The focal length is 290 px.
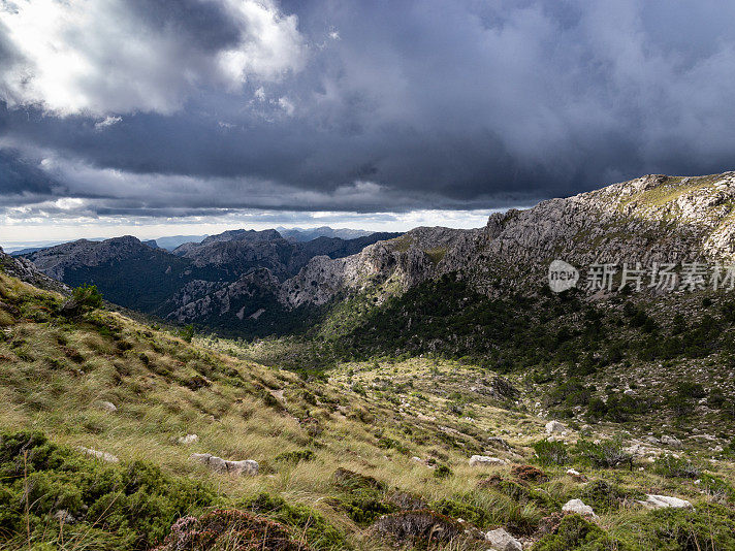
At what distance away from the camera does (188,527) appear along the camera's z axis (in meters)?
3.40

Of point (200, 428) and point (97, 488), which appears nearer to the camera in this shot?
point (97, 488)

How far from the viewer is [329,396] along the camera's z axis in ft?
76.9

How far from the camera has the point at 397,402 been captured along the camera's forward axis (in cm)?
3834

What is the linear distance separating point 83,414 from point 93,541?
6687 millimetres

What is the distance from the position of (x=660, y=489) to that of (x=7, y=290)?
30.2 m

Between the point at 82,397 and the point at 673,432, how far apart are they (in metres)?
46.0

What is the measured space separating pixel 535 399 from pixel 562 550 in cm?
5839

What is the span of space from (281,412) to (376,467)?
7465mm

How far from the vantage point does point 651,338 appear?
184ft

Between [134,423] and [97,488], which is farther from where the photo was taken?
[134,423]

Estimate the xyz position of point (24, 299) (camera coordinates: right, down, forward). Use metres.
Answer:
(-16.89, 1.21, 14.22)

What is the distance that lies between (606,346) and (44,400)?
272ft

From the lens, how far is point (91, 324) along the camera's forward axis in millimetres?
14958

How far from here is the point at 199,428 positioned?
9.81 metres

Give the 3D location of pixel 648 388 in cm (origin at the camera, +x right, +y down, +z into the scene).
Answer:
(3889, 1570, 4111)

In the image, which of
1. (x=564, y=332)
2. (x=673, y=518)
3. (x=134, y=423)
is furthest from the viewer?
(x=564, y=332)

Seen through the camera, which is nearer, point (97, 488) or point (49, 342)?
point (97, 488)

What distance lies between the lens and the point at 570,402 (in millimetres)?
45322

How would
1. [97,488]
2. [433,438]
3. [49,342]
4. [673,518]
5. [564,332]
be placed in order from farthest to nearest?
1. [564,332]
2. [433,438]
3. [49,342]
4. [673,518]
5. [97,488]

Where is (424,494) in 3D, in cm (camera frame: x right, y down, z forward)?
(143, 555, 742)

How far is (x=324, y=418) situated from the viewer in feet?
55.5

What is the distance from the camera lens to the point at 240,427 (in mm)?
11021
